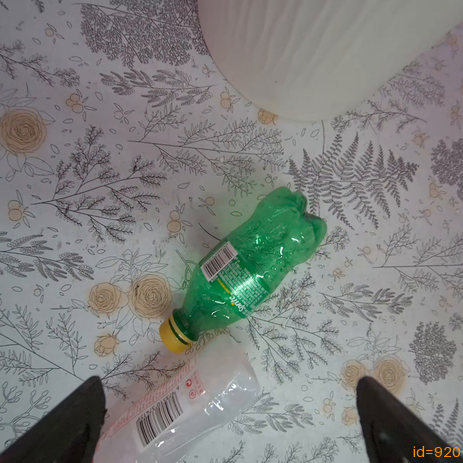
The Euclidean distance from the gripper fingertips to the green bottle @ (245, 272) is 11.0 centimeters.
